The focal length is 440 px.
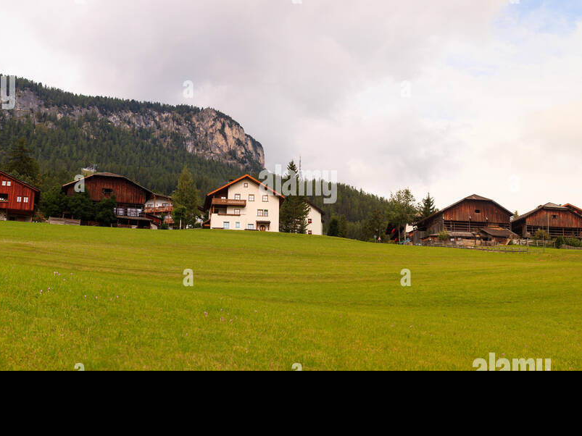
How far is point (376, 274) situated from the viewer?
35363mm

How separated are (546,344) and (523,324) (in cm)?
463

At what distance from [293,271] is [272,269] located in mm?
1840

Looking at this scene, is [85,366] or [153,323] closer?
[85,366]

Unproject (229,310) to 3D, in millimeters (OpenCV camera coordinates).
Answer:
(-2157, 3249, 15589)

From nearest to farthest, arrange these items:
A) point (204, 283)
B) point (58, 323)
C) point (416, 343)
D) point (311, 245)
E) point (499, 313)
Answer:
point (58, 323) < point (416, 343) < point (499, 313) < point (204, 283) < point (311, 245)

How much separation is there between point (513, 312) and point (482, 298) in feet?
10.9

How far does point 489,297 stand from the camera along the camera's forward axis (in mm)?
26143

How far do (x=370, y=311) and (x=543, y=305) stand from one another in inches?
385

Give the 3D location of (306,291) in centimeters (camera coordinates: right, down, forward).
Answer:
(96, 461, 2767)

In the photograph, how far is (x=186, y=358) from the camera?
33.5 feet

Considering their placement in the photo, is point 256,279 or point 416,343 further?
point 256,279

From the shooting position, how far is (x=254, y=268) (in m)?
36.9

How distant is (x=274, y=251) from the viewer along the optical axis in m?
53.1

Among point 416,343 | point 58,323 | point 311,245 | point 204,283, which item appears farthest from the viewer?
point 311,245

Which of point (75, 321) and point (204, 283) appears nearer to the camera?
point (75, 321)

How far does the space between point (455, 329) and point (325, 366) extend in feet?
29.3

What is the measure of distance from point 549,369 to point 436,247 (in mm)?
61392

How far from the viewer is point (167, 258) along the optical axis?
4040 centimetres

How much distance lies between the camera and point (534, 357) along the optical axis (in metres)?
12.9

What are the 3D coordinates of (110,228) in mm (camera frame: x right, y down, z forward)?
(-28649, 1698, 70899)
